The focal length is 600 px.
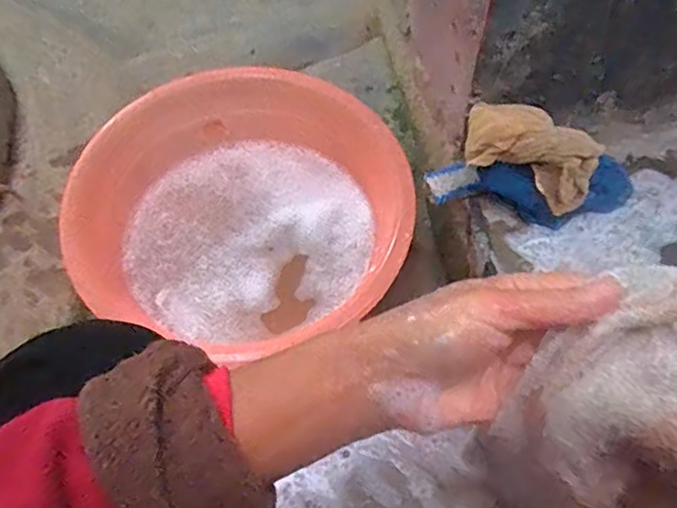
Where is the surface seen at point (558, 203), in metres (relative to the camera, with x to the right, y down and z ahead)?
(0.263, -0.061, 0.721)

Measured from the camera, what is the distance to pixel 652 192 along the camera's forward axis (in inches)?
30.39

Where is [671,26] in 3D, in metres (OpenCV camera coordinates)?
(0.383, -0.261, 0.693)

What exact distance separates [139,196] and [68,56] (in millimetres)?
350

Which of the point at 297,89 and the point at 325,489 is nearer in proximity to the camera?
the point at 325,489

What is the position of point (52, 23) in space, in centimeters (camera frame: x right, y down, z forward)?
(-51.5, -41.6, 108.6)

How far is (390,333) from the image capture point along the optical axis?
0.290m

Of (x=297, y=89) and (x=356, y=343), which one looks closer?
(x=356, y=343)

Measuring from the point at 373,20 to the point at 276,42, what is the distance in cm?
19.9

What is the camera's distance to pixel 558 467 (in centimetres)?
28.1

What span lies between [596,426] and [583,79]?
575mm

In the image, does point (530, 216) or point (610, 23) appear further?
point (530, 216)

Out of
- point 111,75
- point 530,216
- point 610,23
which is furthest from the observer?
point 111,75

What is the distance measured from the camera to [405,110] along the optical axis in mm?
1009

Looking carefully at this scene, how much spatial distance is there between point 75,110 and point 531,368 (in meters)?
0.944

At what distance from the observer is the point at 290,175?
36.10 inches

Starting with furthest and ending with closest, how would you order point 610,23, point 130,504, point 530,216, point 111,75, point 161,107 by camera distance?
point 111,75 → point 161,107 → point 530,216 → point 610,23 → point 130,504

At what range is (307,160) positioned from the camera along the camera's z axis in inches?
36.49

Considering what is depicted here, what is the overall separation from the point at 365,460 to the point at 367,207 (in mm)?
347

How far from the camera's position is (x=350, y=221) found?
862 mm

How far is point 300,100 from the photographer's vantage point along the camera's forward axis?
89.6 centimetres

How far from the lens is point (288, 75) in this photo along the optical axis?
869mm

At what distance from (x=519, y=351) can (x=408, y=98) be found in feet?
2.487
